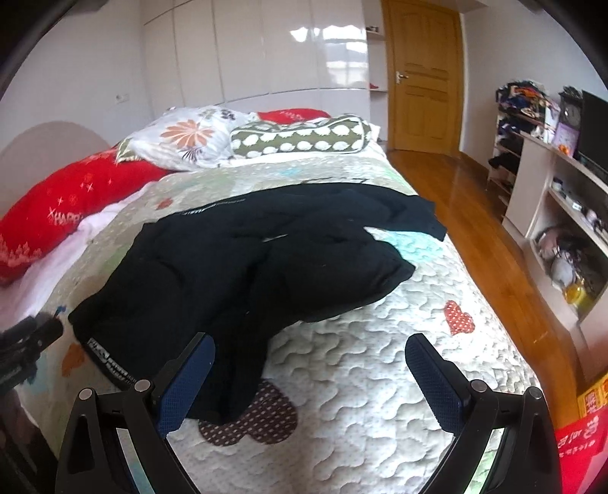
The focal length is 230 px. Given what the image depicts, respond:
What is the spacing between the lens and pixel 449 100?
6.154 ft

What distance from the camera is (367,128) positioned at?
564mm

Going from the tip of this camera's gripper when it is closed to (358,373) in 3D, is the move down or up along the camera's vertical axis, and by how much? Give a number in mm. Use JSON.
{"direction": "down", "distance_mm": 47}

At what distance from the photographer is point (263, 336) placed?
0.627 ft

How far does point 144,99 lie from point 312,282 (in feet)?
8.940

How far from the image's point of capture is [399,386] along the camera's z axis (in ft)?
0.516

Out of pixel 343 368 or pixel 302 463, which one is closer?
pixel 302 463

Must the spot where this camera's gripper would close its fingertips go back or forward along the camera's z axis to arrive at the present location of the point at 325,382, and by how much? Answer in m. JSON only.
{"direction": "forward", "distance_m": 0.039}

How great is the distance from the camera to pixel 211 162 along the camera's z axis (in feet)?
2.112

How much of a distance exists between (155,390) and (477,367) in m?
0.237

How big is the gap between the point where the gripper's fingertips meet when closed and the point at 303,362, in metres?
0.068

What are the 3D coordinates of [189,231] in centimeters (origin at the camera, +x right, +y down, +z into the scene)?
(-18.0, -5.8, 33.0)

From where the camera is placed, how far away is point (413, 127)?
7.306 feet

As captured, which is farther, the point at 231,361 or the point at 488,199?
the point at 488,199

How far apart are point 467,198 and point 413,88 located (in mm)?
1577

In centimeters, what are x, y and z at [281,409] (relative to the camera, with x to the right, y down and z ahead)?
(-1.8, 10.6, 15.4)

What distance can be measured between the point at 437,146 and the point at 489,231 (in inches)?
72.24

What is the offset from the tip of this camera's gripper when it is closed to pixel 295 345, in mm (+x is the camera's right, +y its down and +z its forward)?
(-9, 30, 68)

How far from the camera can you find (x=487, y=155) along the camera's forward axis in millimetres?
1724

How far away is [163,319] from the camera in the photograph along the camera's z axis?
20.7cm

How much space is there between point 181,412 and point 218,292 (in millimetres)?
153

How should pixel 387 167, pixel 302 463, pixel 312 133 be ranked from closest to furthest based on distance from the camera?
1. pixel 302 463
2. pixel 387 167
3. pixel 312 133

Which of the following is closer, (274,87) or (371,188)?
(371,188)

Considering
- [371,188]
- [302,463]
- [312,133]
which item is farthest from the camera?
[312,133]

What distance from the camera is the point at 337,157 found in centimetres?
55.4

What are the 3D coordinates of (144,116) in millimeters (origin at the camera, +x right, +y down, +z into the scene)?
(-1632, -1552, 1571)

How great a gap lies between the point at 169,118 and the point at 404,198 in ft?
2.822
